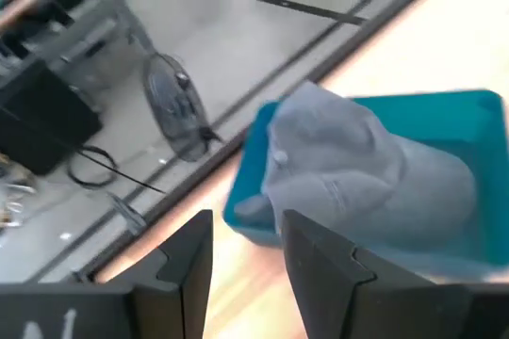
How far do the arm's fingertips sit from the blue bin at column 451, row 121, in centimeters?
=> 34.7
